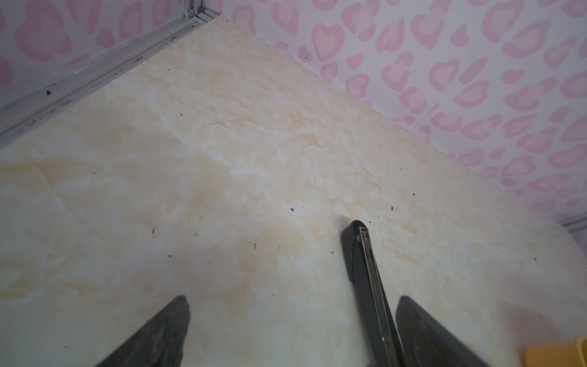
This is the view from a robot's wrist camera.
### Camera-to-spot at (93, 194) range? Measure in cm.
Estimated at 18.9 cm.

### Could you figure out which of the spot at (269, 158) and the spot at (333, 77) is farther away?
It would be the spot at (333, 77).

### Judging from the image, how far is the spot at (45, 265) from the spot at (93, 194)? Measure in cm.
Just about 5.9 cm.

